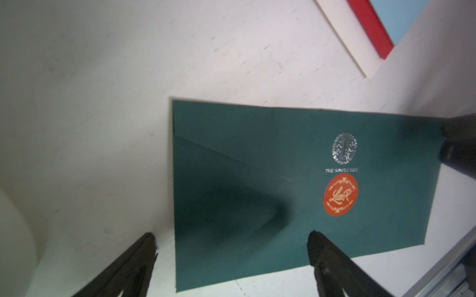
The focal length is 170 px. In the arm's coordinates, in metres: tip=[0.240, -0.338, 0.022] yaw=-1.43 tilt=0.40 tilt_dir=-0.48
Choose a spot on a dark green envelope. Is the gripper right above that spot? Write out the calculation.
Dark green envelope: pixel (253, 159)
Where the gripper would land: (231, 228)
Offset right in the image: about 0.013 m
Offset up in the image: about 0.042 m
Image right, in the arm's axes = (cos(yaw), sin(yaw)) = (cos(-1.43), sin(-1.43)) = (0.140, -0.990)
Image up, in the arm's axes = (-sin(yaw), cos(yaw)) = (0.990, 0.140)
Move = offset right * image right + offset up * image up = 0.013 * (0.140, -0.990) + 0.042 * (0.990, 0.140) = (0.043, -0.007) m
Goal = tip + move = (0.240, -0.338) + (0.043, -0.007) = (0.283, -0.345) m
Distance to move = sqrt(0.043^2 + (-0.007)^2) = 0.044 m
Lined up (within 0.02 m)? 0.044 >= 0.02, so no
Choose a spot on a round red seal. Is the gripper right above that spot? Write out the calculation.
Round red seal: pixel (341, 193)
Where the gripper would land: (231, 228)
Offset right in the image: about 0.082 m
Offset up in the image: about 0.014 m
Image right, in the arm's axes = (cos(yaw), sin(yaw)) = (cos(-1.43), sin(-1.43)) = (0.140, -0.990)
Image up, in the arm's axes = (-sin(yaw), cos(yaw)) = (0.990, 0.140)
Move = offset right * image right + offset up * image up = 0.082 * (0.140, -0.990) + 0.014 * (0.990, 0.140) = (0.025, -0.079) m
Goal = tip + move = (0.240, -0.338) + (0.025, -0.079) = (0.265, -0.417) m
Distance to move = sqrt(0.025^2 + (-0.079)^2) = 0.083 m
Lined up (within 0.02 m)? 0.083 >= 0.02, so no
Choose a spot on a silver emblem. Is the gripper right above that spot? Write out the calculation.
Silver emblem: pixel (344, 146)
Where the gripper would land: (231, 228)
Offset right in the image: about 0.079 m
Offset up in the image: about 0.046 m
Image right, in the arm's axes = (cos(yaw), sin(yaw)) = (cos(-1.43), sin(-1.43)) = (0.140, -0.990)
Image up, in the arm's axes = (-sin(yaw), cos(yaw)) = (0.990, 0.140)
Move = offset right * image right + offset up * image up = 0.079 * (0.140, -0.990) + 0.046 * (0.990, 0.140) = (0.057, -0.072) m
Goal = tip + move = (0.240, -0.338) + (0.057, -0.072) = (0.297, -0.410) m
Distance to move = sqrt(0.057^2 + (-0.072)^2) = 0.092 m
Lined up (within 0.02 m)? 0.092 >= 0.02, so no
